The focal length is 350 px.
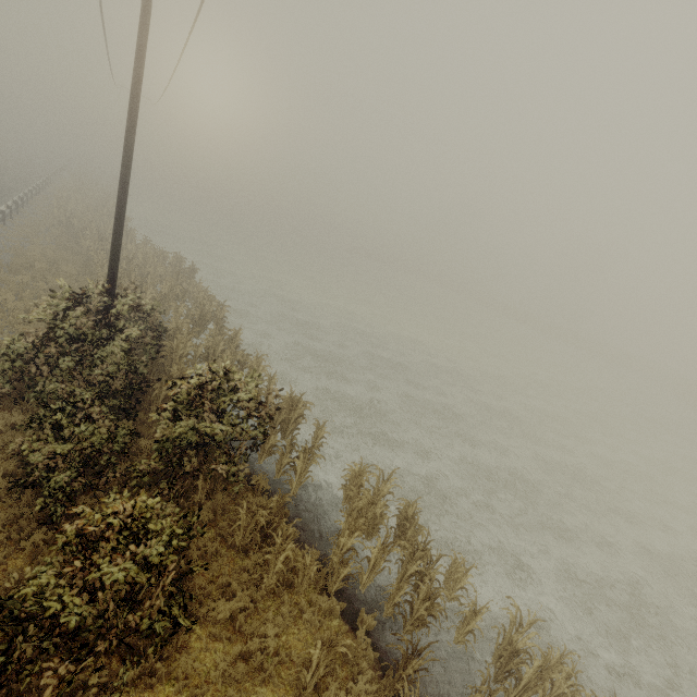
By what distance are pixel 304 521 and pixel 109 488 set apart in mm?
4872

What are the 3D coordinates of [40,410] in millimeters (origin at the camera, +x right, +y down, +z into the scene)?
(-7876, 1575, 8922)

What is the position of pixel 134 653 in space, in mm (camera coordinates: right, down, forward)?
(-3656, 5218, 5953)

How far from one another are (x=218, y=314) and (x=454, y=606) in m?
15.9

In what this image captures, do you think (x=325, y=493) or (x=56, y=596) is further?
(x=325, y=493)

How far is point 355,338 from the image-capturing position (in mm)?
25391

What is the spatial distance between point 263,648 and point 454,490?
8.70 m

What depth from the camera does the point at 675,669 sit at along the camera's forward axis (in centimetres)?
934

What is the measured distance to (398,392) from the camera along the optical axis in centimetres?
1933

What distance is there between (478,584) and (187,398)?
936 cm

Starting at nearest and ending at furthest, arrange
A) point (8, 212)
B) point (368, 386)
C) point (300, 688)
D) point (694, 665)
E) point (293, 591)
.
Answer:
point (300, 688) → point (293, 591) → point (694, 665) → point (368, 386) → point (8, 212)

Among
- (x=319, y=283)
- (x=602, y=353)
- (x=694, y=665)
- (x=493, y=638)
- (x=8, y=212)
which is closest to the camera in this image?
(x=493, y=638)

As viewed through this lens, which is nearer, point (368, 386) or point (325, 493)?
point (325, 493)

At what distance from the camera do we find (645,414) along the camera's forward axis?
1252 inches

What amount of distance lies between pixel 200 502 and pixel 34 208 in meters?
32.8

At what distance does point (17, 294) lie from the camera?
15.3m

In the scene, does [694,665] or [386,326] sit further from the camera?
[386,326]

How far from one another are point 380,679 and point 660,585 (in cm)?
1162

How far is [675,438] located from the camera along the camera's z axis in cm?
2812

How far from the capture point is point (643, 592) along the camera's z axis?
37.8 ft

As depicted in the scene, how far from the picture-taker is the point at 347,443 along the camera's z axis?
13.7 meters
